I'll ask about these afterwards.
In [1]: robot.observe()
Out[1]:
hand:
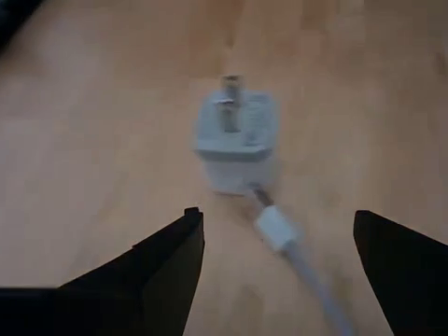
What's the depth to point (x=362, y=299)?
0.114 meters
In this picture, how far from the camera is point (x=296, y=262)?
0.125 meters
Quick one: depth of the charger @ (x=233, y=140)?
0.112 meters
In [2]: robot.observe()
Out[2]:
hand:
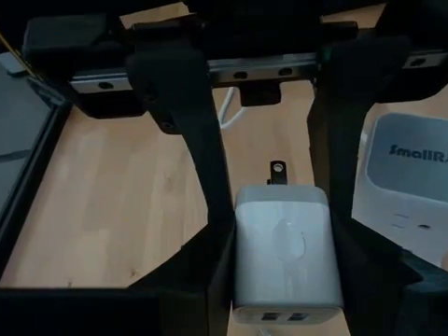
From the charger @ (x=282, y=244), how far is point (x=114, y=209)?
0.326 meters
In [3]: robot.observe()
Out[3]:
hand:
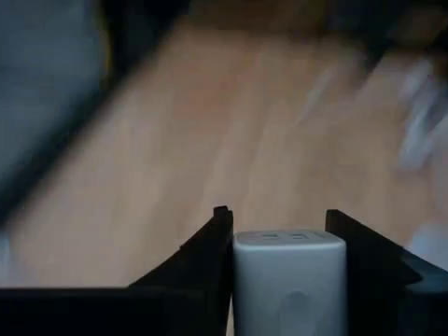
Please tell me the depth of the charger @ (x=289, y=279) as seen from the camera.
0.083 meters
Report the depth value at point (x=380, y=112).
0.450 meters
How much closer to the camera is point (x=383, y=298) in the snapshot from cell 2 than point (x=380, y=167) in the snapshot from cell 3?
0.311 meters
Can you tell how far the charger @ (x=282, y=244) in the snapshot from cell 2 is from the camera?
0.091 meters
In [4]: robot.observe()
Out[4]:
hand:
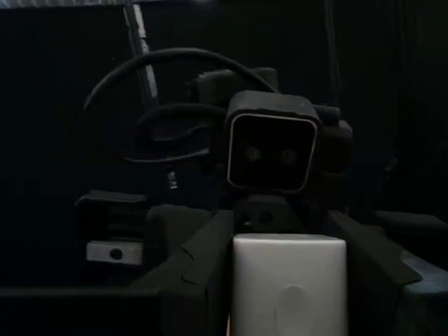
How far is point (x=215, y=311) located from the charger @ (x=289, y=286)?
0.020 meters
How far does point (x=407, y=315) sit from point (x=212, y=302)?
0.039 meters
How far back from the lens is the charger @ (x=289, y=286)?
0.076 meters
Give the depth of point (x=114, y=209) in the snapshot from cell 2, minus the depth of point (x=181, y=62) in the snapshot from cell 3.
-0.175 meters
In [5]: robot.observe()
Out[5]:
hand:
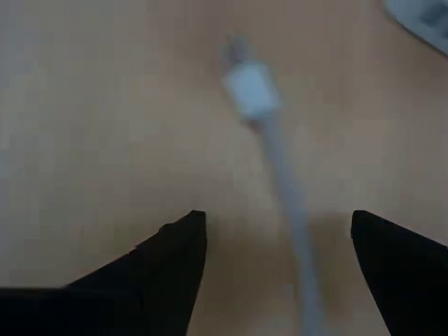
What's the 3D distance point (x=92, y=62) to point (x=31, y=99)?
0.025 meters
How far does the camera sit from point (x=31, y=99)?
0.112 meters
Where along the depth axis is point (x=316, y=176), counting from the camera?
0.116 meters
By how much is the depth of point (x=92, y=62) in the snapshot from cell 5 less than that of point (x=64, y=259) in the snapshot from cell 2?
0.238 meters
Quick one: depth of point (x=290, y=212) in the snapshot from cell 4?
0.158 meters
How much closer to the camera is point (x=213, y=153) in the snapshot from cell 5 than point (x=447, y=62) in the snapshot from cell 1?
0.054 meters
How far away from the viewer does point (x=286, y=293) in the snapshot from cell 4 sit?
0.076 meters
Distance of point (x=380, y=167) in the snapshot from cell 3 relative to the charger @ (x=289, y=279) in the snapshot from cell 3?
0.343 meters
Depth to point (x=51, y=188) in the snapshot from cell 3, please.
0.358 meters
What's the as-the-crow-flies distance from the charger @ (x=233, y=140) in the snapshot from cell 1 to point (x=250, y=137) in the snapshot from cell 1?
0.006 meters
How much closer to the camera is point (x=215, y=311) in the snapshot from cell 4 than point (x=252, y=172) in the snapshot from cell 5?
0.047 meters
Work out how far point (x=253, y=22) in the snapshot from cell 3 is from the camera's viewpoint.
0.618 meters
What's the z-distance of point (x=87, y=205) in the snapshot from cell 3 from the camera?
0.339 meters
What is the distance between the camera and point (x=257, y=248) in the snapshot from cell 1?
0.131 meters
